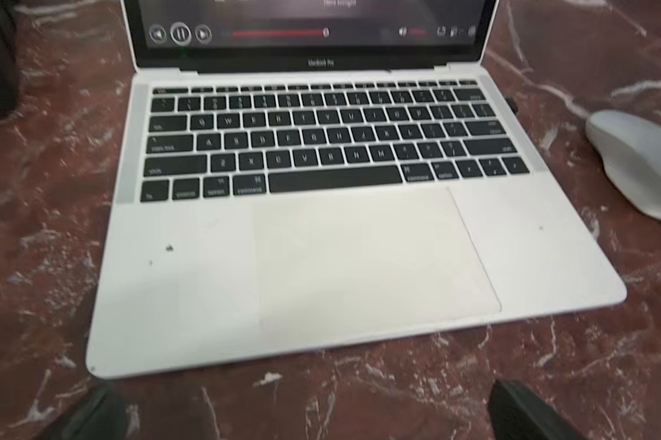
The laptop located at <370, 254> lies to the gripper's right.
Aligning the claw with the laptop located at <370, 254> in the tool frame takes 1.5 inches to the right and 2.2 inches down.
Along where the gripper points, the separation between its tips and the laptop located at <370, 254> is 5.0 inches.
